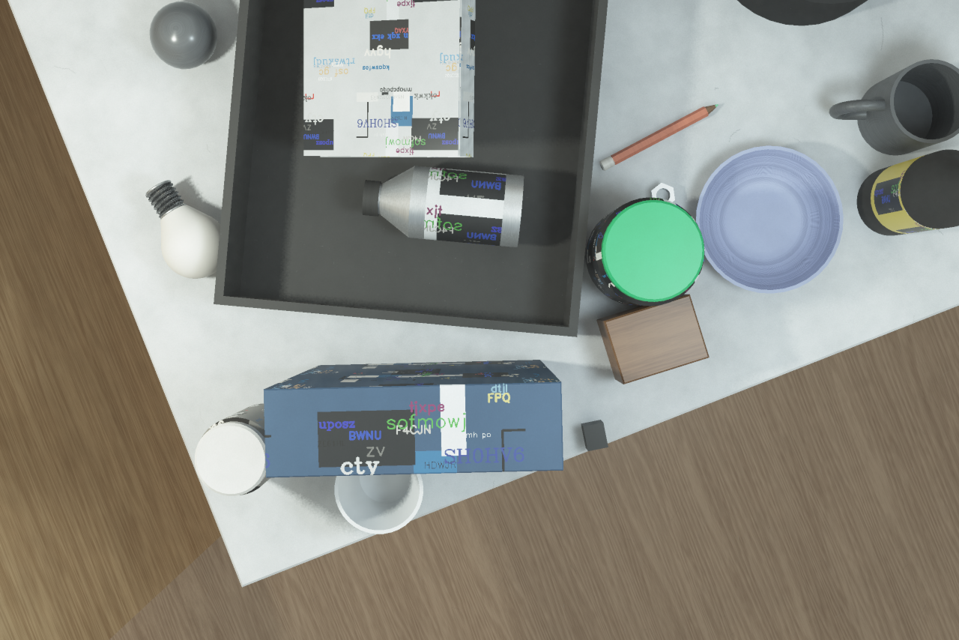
Tell me the distance between the camera and the point at column 438, row 431.

about 825 mm

How much distance separates the camera from the block at column 652, row 339?

about 1046 mm

Depth ordering question: the box at column 414, row 420 in front of the mug at column 913, row 106 relative to the camera? (yes/no)

yes

